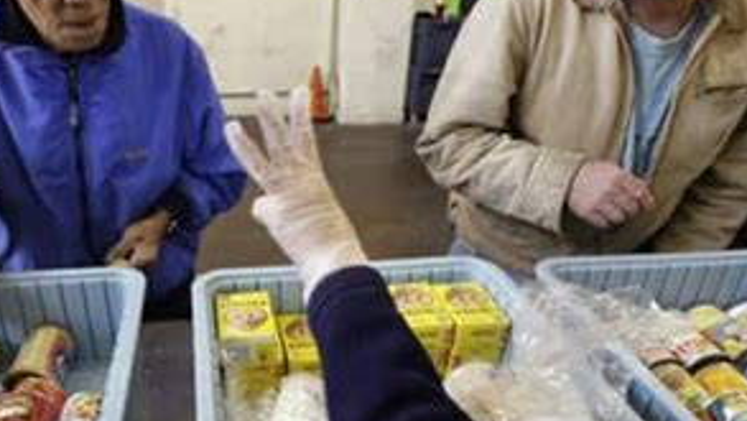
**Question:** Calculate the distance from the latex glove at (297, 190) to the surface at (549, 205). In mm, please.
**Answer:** About 587 millimeters.

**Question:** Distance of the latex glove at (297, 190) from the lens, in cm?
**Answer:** About 82.5 centimeters.

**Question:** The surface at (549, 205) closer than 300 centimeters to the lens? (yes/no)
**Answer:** Yes.

